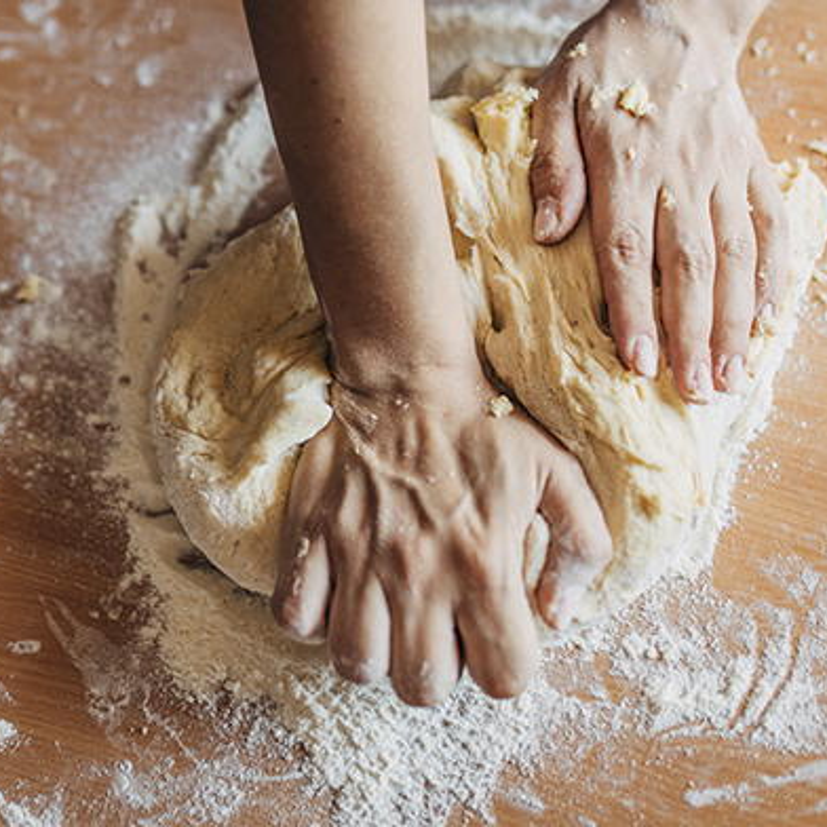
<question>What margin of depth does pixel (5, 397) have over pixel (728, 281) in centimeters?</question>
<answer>10 cm</answer>
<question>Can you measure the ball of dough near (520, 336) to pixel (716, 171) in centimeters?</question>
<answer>11 cm</answer>
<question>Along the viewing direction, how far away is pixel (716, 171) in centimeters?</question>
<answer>56 cm</answer>
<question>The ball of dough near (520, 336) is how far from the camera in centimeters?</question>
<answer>53 cm</answer>
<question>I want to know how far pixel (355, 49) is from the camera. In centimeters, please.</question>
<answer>44 cm</answer>
